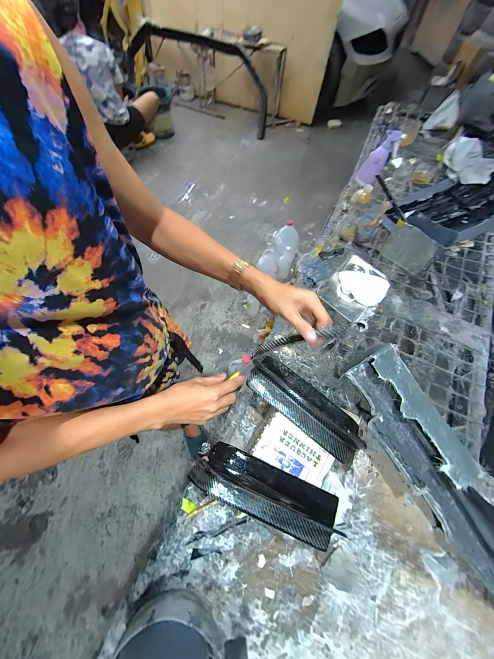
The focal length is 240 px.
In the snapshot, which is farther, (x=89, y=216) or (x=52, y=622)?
(x=52, y=622)

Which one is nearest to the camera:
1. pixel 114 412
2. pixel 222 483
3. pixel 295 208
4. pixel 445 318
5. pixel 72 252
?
pixel 72 252

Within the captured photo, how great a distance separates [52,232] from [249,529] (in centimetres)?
62.3

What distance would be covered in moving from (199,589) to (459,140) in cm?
164.1

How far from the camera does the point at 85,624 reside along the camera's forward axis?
2.945 ft

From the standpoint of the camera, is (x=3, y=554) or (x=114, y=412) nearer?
(x=114, y=412)

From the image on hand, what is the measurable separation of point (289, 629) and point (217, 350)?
1.13m

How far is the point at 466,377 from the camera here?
0.69m

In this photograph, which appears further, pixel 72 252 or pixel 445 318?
pixel 445 318

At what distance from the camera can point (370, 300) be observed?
0.51 m

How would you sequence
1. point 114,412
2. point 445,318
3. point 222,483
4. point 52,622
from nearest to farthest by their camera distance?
point 114,412 < point 222,483 < point 445,318 < point 52,622

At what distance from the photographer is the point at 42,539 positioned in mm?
1005

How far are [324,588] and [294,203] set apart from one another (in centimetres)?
234.8

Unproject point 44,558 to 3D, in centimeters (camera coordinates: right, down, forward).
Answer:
(-84.1, 94.9, 99.0)

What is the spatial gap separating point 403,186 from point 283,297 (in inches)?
42.86

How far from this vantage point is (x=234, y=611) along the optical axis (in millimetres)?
458

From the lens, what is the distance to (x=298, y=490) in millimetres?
455

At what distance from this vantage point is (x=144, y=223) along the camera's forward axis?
38.7cm

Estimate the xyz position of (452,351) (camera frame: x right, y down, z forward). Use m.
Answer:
(0.625, 0.068, 0.723)

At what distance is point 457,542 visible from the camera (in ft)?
1.57

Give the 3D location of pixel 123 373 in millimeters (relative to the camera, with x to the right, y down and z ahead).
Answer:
(-201, 72, 389)

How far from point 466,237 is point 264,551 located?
46.96 inches

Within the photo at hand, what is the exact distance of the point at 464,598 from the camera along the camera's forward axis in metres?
0.47
